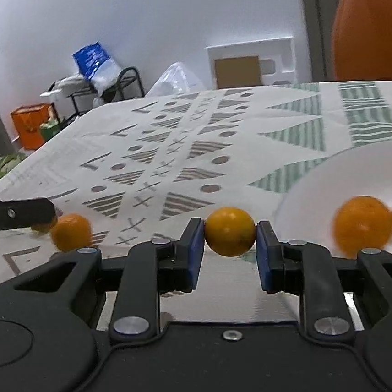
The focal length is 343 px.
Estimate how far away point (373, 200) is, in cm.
20.7
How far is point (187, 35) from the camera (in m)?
1.772
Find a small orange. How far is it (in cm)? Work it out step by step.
Position in the image: (230, 231)
Opposite edges: (230, 206), (230, 256)
Apparent size = 256 - 206 = 50 px
Real size ≈ 2.0 cm
Distance from the camera = focal length · real size / apparent size = 343 · 2.0 / 50 = 13.7 cm
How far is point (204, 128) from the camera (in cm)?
42.5
